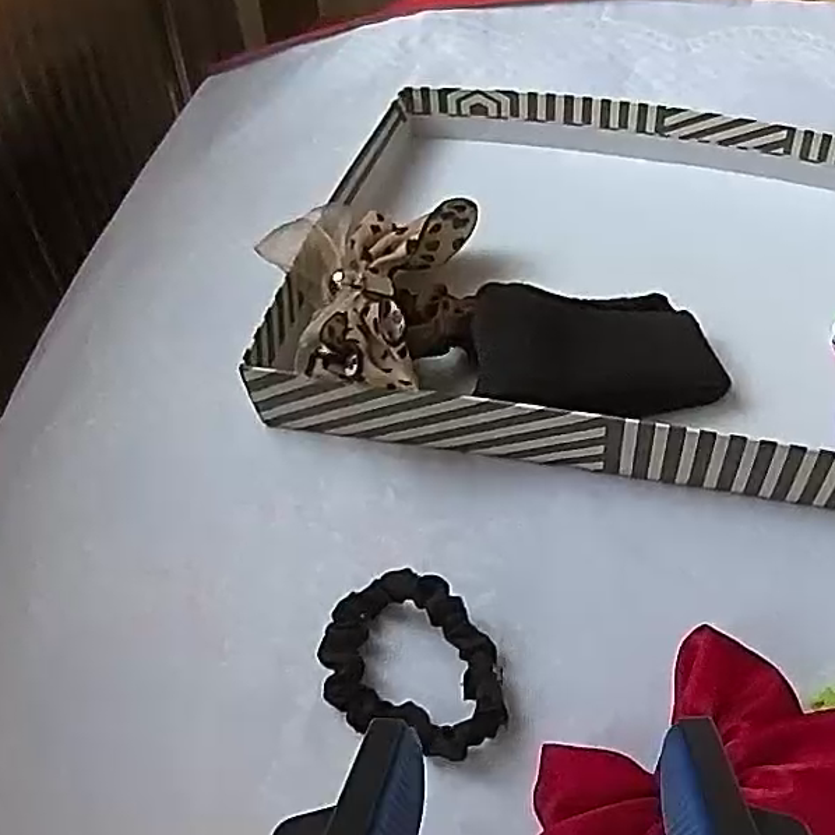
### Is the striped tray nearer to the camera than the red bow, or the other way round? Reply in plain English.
It's the red bow.

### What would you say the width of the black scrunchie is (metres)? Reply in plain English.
The black scrunchie: about 0.052 m.

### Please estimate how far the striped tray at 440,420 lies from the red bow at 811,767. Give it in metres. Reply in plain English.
~0.183 m

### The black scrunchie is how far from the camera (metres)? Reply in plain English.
Estimated at 0.288 m.

